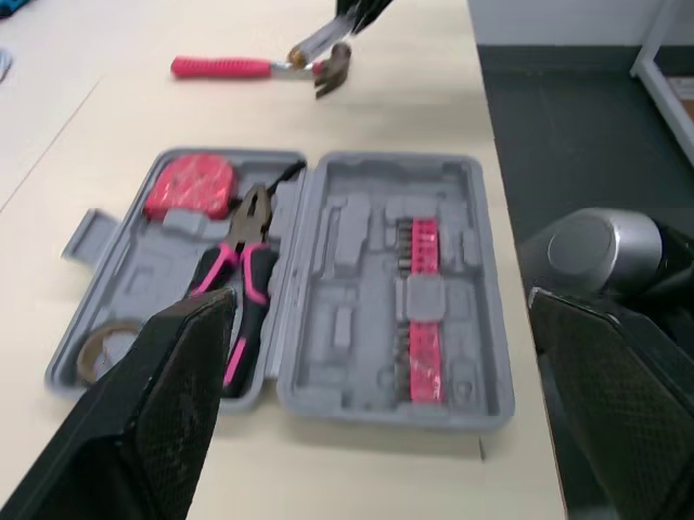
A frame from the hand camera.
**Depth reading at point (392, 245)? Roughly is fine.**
28 cm

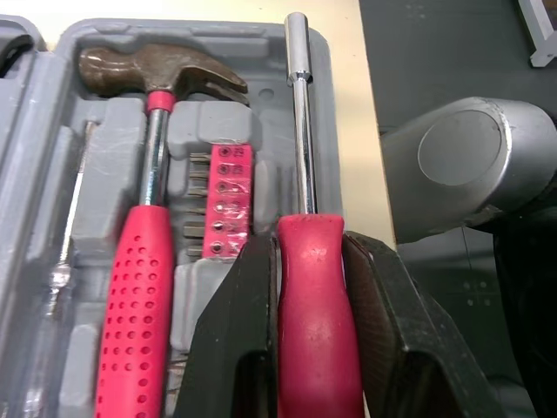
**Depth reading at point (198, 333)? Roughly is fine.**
6 cm

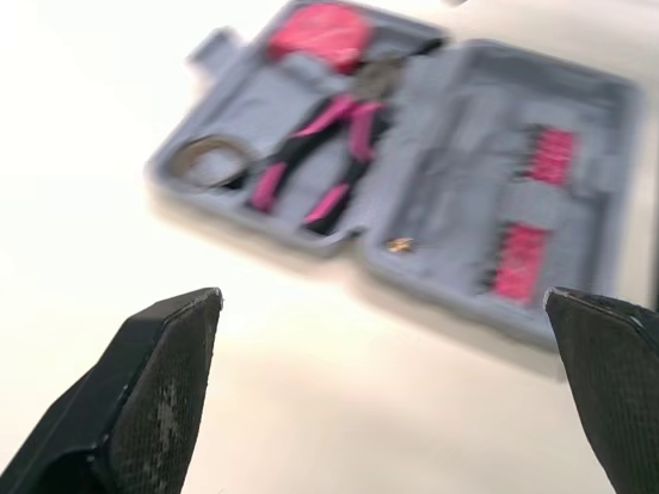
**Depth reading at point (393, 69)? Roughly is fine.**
31 cm

